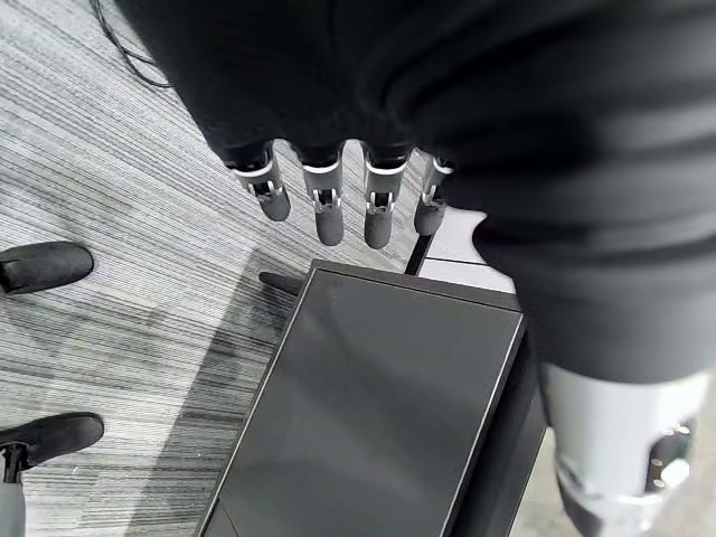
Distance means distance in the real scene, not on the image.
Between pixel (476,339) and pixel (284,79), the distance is 31 centimeters.
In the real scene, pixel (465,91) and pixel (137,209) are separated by 64 centimeters, point to point.
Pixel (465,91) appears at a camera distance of 5 centimeters.
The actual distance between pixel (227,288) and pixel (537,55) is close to 70 centimeters.
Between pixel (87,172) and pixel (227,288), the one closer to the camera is pixel (87,172).
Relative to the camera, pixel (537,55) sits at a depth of 4 centimeters.
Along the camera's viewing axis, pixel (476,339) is 34 centimeters out.
